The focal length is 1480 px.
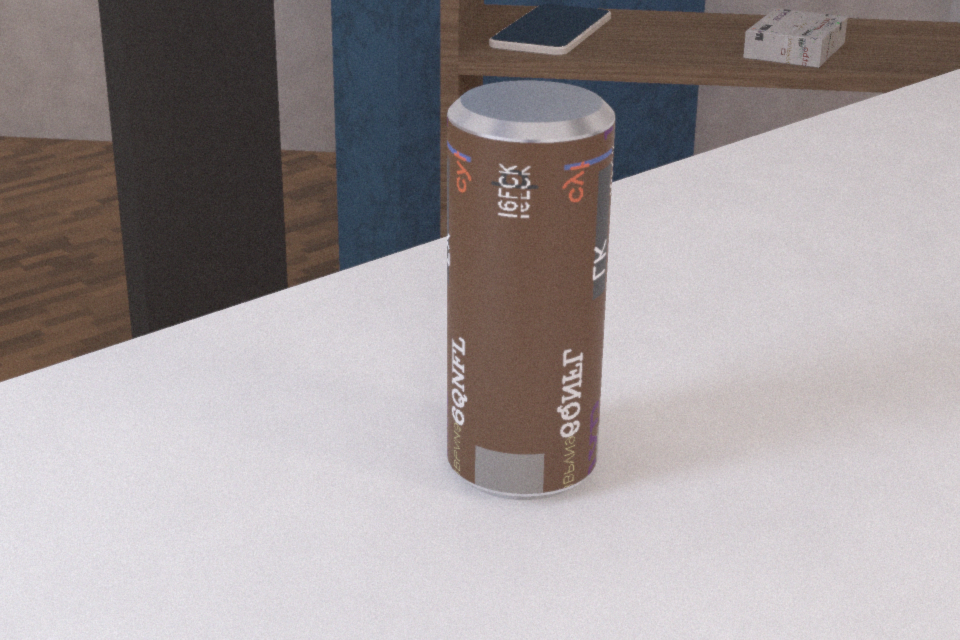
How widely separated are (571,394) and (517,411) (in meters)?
0.02

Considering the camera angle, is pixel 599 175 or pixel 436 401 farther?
pixel 436 401

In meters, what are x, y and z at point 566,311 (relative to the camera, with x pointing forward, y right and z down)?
(0.471, 0.028, -0.003)

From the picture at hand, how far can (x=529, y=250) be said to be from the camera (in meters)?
0.46

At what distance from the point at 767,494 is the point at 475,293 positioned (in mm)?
127

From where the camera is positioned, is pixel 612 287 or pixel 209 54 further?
pixel 209 54

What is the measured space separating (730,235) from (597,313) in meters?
0.26

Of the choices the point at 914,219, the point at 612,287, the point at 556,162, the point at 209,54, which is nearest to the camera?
the point at 556,162

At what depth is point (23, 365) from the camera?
2139 mm

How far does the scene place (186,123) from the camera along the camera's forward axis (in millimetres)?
1861

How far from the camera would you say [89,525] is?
48.6 centimetres

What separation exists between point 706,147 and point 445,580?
8.294 feet

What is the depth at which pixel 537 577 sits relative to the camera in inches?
18.21

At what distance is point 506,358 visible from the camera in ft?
1.56

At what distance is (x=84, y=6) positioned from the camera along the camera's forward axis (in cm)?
293.4

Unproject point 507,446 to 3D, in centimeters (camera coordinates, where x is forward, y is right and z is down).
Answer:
(49.0, 0.9, 4.2)

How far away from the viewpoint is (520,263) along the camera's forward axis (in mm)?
461
